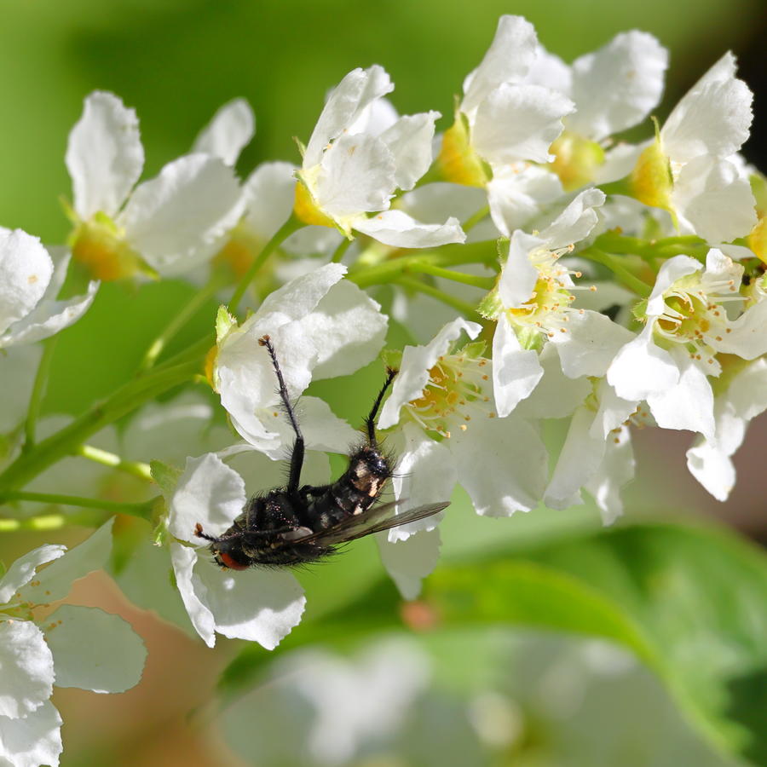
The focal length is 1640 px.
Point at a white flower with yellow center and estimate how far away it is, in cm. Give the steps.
Position in the image: (453, 448)
Edges: (412, 596), (464, 320)
Size in the image = sqrt((464 - 412)^2 + (596 - 320)^2) = 281 px
True size ≈ 1.2 cm
Depth = focal length * true size / size in the image = 1640 * 1.2 / 281 = 7.0 cm
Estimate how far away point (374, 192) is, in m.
0.07
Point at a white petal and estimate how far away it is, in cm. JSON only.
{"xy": [104, 155], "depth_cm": 8.0}
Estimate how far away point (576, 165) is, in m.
0.08
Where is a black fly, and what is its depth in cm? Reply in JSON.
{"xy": [314, 506], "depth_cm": 7.3}
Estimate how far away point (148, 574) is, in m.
0.08
